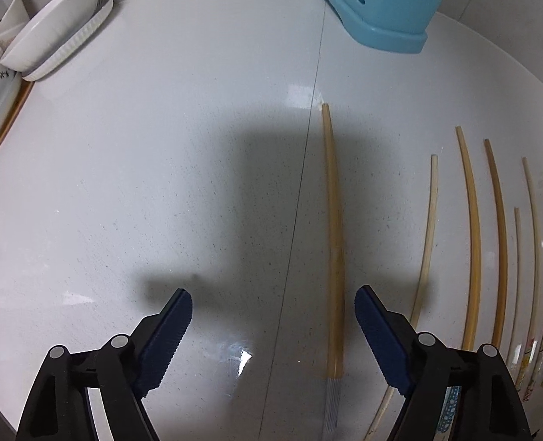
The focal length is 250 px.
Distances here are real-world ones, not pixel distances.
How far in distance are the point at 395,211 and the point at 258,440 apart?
0.153 metres

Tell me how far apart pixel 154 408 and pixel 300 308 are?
109 millimetres

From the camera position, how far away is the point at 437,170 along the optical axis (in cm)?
13.0

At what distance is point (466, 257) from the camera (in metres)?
0.117

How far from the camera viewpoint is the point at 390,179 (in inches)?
5.08

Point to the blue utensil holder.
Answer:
(378, 12)

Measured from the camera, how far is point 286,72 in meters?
0.150

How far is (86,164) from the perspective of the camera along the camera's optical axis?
142mm

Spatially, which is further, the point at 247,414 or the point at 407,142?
the point at 407,142

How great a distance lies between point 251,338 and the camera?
113 millimetres

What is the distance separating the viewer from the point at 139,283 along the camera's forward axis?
0.121 m

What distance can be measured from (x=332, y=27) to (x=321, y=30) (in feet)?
0.045

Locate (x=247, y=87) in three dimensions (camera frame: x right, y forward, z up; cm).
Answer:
(-1.6, 14.7, 8.9)

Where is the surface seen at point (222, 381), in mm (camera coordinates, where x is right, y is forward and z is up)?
(-26, 108, -84)

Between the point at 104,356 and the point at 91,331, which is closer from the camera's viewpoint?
the point at 104,356

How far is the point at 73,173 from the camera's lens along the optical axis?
0.463 ft

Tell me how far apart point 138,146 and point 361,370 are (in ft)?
0.624

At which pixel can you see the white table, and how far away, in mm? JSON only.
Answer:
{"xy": [115, 167], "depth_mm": 139}

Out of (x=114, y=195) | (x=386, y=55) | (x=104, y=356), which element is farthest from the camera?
(x=386, y=55)
